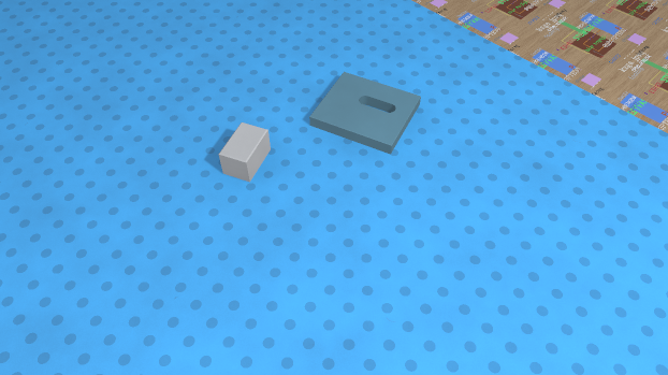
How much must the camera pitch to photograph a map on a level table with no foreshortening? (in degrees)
~39°
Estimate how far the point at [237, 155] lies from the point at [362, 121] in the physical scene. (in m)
~0.119 m
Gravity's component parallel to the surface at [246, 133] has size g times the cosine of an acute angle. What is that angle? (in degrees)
~90°
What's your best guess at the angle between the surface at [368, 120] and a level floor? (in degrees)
~0°
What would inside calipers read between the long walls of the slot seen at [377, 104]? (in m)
~0.012 m
